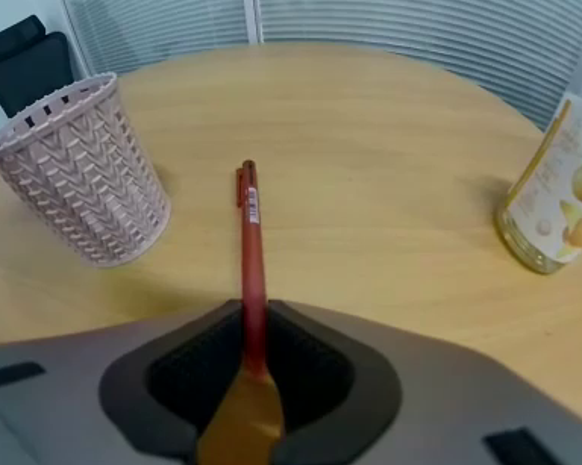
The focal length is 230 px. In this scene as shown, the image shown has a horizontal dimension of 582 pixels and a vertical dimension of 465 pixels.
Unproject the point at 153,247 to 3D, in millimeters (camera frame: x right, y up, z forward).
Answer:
(-91, -13, 138)

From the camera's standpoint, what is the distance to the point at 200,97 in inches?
11.42

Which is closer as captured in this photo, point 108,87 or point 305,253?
point 108,87

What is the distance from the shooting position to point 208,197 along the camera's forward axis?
16.7 cm

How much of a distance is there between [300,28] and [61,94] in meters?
0.73

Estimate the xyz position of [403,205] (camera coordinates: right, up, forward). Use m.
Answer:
(0.085, 0.018, 0.166)

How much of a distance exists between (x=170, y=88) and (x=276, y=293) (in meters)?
0.42

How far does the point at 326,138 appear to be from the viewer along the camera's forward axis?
21.4cm

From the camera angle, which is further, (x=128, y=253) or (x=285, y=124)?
(x=285, y=124)

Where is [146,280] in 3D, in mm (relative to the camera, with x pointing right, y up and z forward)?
(-87, -33, 125)

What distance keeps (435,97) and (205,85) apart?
383mm

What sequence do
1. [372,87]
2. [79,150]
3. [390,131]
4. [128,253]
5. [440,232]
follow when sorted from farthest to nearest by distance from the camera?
[372,87], [390,131], [440,232], [128,253], [79,150]

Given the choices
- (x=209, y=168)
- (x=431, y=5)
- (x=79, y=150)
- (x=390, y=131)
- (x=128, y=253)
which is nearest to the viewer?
(x=79, y=150)

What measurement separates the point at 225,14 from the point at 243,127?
0.69 metres

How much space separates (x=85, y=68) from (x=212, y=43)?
0.91m

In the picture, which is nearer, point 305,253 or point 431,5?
point 305,253

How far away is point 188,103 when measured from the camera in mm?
279

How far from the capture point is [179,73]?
394mm

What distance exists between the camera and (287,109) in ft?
0.83

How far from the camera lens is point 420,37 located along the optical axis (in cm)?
47.3

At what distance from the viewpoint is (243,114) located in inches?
9.78

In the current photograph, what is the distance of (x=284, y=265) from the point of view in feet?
0.45

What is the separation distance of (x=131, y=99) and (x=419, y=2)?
764 mm
